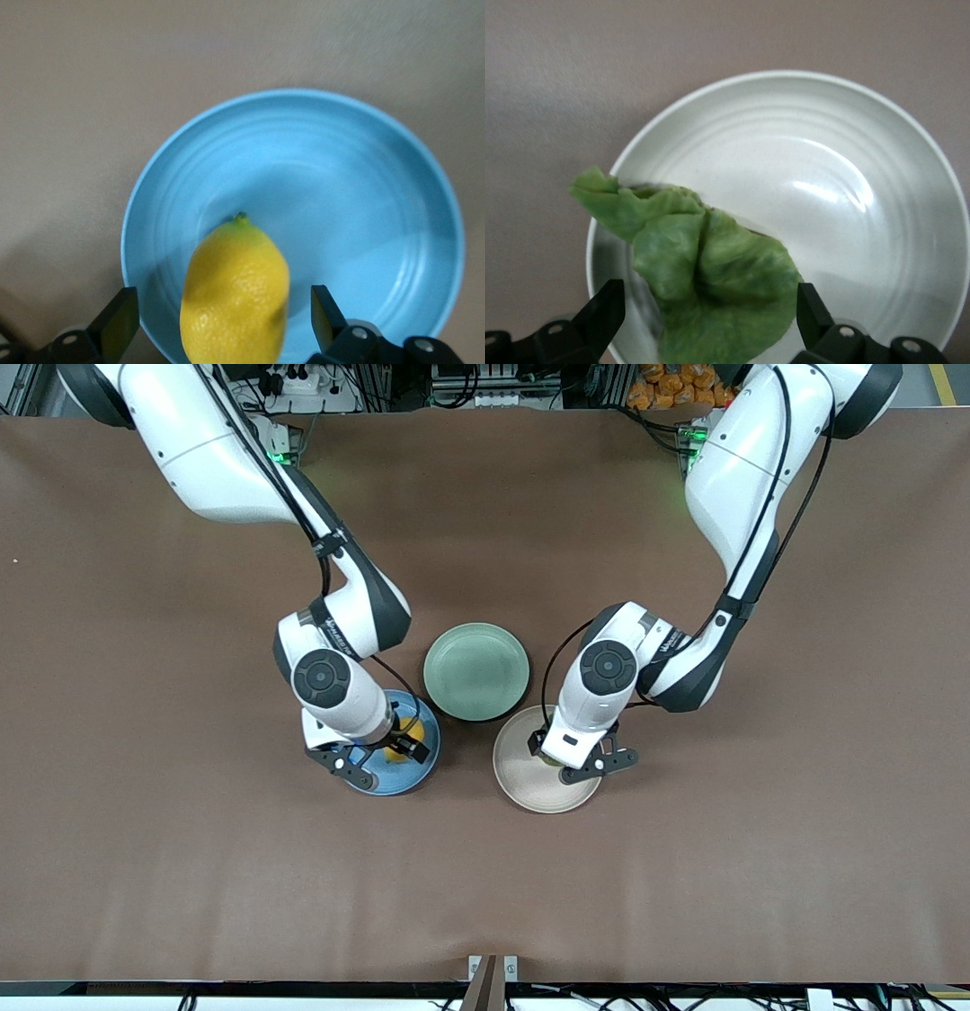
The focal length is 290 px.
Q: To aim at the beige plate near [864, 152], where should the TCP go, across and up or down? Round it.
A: 0.08 m right, then 0.08 m up
